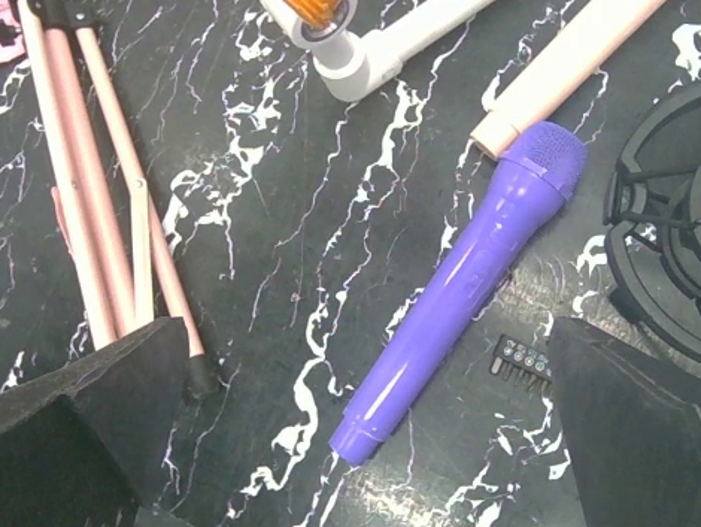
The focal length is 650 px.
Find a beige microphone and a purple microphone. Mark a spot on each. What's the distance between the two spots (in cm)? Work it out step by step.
Beige microphone: pixel (622, 17), depth ≈ 39.6 cm
Purple microphone: pixel (466, 275), depth ≈ 37.7 cm
Difference in the image plane ≈ 18.7 cm
Depth difference = 39.6 − 37.7 = 1.9 cm
Straight-line distance = √(difference in the image plane² + depth difference²) = √(18.7² + 1.9²) = 18.8 cm
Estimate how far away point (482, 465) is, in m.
0.387
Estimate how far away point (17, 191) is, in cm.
50.3
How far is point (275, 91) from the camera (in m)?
0.470
